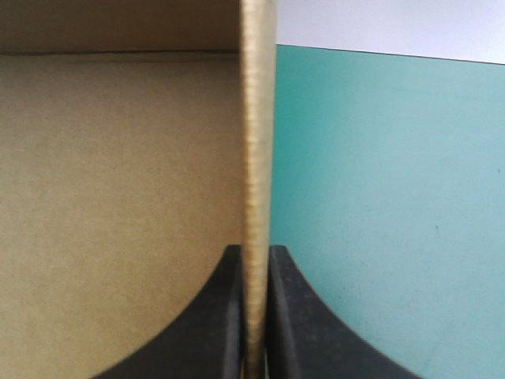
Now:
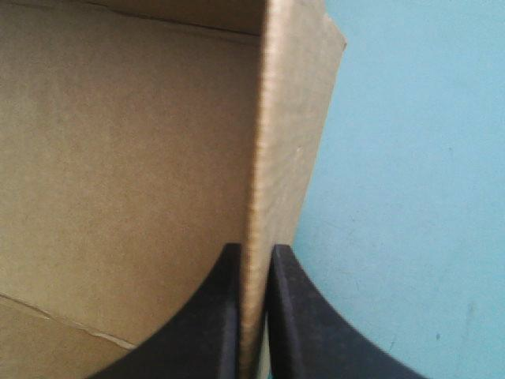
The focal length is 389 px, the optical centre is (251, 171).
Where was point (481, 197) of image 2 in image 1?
[461, 271]
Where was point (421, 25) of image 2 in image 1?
[401, 107]
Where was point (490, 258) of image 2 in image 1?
[470, 334]
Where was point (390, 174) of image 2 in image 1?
[369, 247]
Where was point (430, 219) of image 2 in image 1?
[408, 293]
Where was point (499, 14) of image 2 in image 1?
[478, 92]
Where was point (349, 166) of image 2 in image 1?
[330, 239]
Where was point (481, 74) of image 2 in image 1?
[460, 149]
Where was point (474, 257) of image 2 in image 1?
[454, 332]
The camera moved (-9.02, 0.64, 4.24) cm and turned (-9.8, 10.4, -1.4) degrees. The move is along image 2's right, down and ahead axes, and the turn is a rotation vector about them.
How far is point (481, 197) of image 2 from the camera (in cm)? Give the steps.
In image 1: (461, 271)
Lens distortion: small
With the camera's turn undone = (461, 271) rotated by (9.8, -10.4, 1.4) degrees = (371, 201)
Shift in x = 371 − 481 = -110 px
Pixels from centre = 371 − 251 = 120 px
Depth = (focal length × move right − pixels from centre × move ahead) ÷ shift = (389 × (-9.02) − 120 × 4.24) ÷ (-110) = (-3508.78 − 508.8) ÷ (-110) = -4017.58 ÷ (-110) = 36.5 cm
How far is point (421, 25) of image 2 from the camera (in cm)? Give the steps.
In image 1: (401, 107)
Lens distortion: small
With the camera's turn undone = (401, 107) rotated by (9.8, -10.4, 1.4) degrees = (331, 44)
Shift in x = 331 − 421 = -90 px
Pixels from centre = 331 − 251 = 80 px
Depth = (focal length × move right − pixels from centre × move ahead) ÷ shift = (389 × (-9.02) − 80 × 4.24) ÷ (-90) = (-3508.78 − 339.2) ÷ (-90) = -3847.98 ÷ (-90) = 42.8 cm
